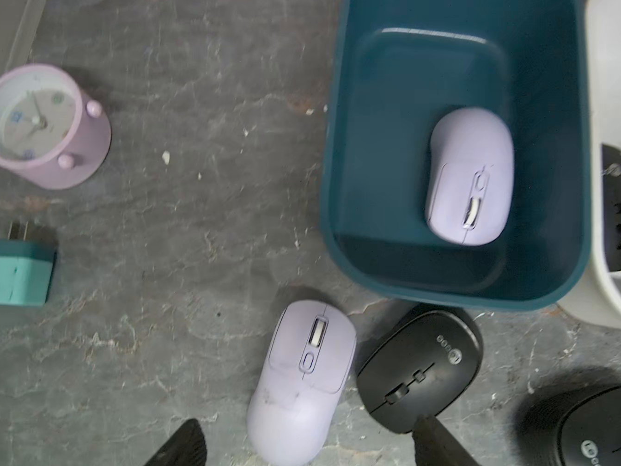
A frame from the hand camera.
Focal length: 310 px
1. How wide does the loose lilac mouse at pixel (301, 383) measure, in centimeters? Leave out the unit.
5.4
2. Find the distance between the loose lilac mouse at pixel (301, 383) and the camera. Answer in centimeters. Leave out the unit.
20.1
